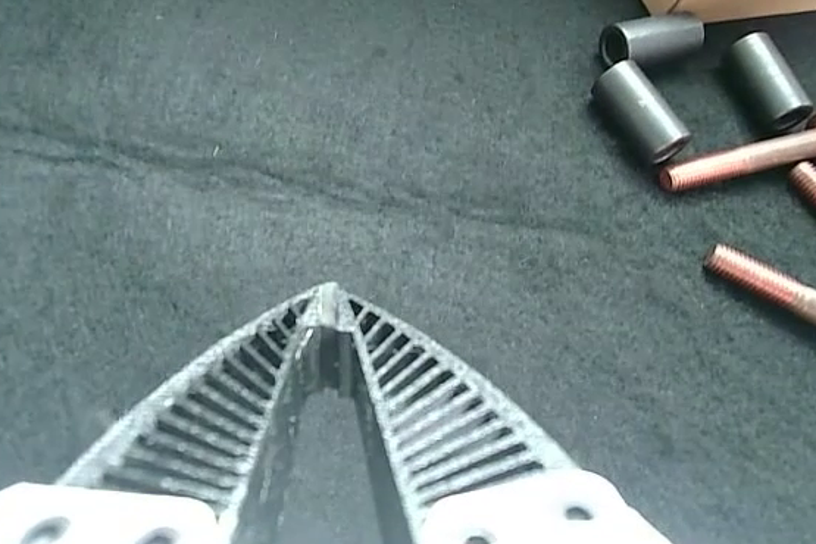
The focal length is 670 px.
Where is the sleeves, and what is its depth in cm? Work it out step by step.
Position in the image: (640, 109)
Edge pixels: (604, 72), (674, 155)
Apparent span = √((674 − 604)² + (155 − 72)²) = 109 px
Real span ≈ 3.5 cm
Distance = focal length × real span ÷ apparent span = 670 × 3.5 ÷ 109 = 21.5 cm
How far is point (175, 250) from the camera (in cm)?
17.8
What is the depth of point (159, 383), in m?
0.16
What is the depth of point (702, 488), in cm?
17.3
